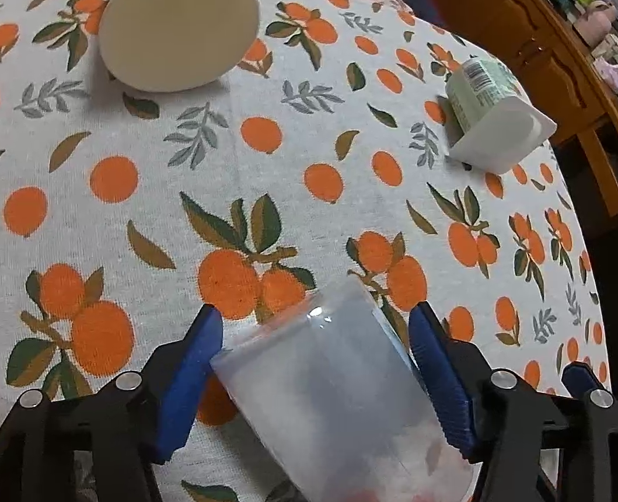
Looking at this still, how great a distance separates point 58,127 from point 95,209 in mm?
46

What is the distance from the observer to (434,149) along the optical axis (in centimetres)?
21.5

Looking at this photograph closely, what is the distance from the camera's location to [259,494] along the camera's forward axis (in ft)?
0.380

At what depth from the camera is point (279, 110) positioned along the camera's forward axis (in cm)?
17.3

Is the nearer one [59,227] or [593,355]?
[59,227]

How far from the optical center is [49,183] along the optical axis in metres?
0.117

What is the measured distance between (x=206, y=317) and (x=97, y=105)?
0.363 ft

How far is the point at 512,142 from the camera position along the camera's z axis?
20.5 centimetres

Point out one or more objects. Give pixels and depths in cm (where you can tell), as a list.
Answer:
- clear plastic cup [341,429]
- cream paper cup [178,20]: 11.5 cm
- wooden sideboard [580,67]: 86.9 cm
- orange-print tablecloth [143,184]: 13.5 cm

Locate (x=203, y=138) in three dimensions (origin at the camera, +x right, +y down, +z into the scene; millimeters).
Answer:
(-48, -50, 152)

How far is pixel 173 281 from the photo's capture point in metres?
0.129

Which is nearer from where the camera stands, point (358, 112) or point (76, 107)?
point (76, 107)

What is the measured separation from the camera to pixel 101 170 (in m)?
0.128

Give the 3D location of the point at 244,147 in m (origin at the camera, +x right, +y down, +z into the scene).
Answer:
(-0.030, -0.047, 0.159)

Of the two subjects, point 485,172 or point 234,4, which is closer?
point 234,4

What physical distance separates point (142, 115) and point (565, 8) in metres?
1.903

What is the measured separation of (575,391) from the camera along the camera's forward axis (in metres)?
0.147

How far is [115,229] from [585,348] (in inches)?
13.58
